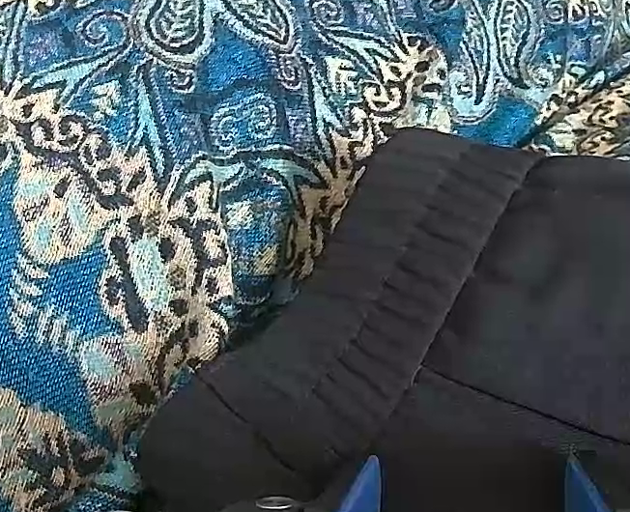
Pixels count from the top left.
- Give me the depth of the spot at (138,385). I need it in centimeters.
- I'd say 20.3 cm.
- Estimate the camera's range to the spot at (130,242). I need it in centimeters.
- Close to 20.9 cm.
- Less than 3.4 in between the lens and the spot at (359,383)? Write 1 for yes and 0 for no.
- 0
